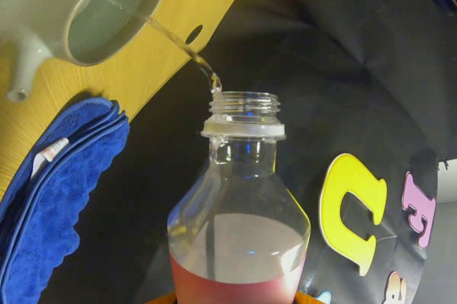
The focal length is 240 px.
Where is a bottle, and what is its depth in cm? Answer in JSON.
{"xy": [236, 219], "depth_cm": 8.0}
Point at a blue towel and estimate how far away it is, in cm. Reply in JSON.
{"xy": [30, 238], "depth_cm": 17.2}
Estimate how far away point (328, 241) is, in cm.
53.8
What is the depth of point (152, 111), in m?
0.448
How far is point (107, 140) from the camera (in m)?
0.245
